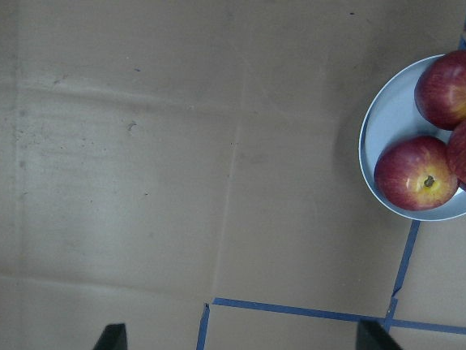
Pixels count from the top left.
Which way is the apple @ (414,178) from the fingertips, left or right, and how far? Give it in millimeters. right 188 mm
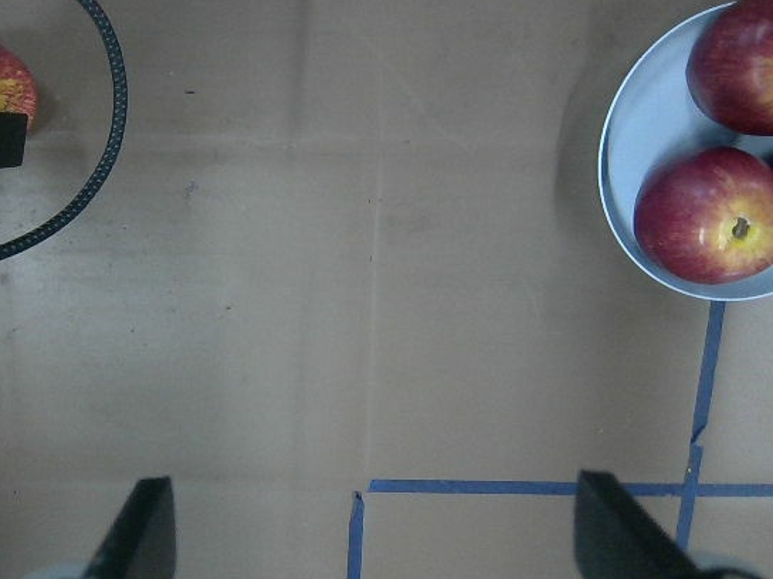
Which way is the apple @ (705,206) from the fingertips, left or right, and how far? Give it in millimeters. right 197 mm
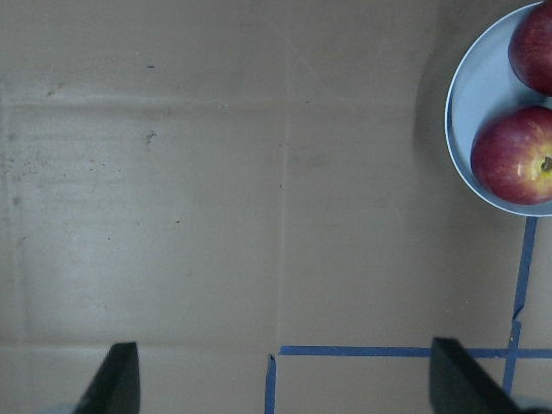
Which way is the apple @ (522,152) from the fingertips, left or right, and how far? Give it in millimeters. right 197 mm
